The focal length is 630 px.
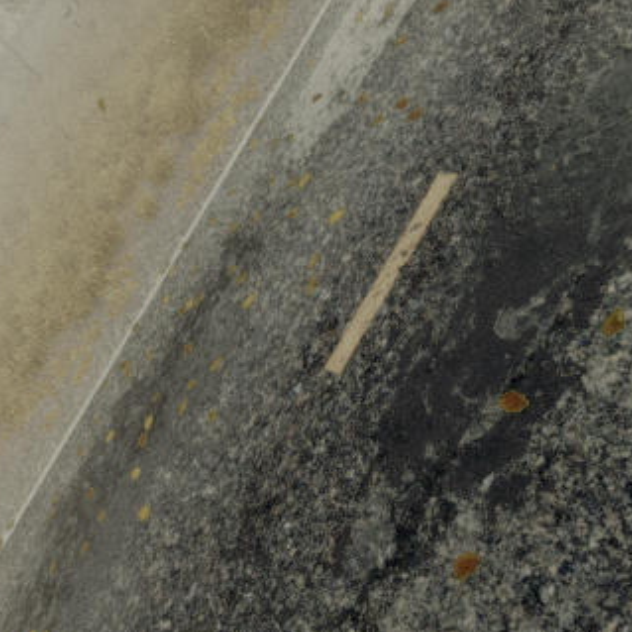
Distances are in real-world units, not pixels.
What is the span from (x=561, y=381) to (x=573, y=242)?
0.80m

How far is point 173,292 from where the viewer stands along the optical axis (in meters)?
6.66

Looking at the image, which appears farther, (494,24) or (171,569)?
(494,24)

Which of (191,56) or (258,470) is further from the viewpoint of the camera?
(191,56)

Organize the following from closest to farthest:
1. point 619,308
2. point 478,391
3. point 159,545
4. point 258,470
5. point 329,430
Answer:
point 619,308 → point 478,391 → point 329,430 → point 258,470 → point 159,545

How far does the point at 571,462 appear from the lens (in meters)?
2.72

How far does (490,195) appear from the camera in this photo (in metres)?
4.00

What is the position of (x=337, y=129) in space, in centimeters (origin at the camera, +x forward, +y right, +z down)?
(585, 18, -155)

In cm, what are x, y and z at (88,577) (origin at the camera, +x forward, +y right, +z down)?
(479, -185, 212)

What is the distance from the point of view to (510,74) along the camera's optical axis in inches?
177

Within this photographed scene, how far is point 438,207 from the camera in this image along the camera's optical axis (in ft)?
14.0

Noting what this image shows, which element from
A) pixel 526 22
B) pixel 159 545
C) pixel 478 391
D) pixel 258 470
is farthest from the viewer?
pixel 526 22

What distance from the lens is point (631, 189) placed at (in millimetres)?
3333

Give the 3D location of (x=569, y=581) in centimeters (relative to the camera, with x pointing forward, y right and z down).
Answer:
(244, 103, 108)

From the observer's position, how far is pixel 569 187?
11.9 ft

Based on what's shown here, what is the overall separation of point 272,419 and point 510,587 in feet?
6.80

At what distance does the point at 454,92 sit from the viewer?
191 inches

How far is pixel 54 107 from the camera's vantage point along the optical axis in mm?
17203

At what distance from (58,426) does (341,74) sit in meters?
5.00

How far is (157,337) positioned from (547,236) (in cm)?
402

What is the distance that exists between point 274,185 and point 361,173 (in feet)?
4.23

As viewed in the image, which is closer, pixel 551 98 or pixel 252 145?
pixel 551 98

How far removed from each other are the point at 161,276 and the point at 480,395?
479cm
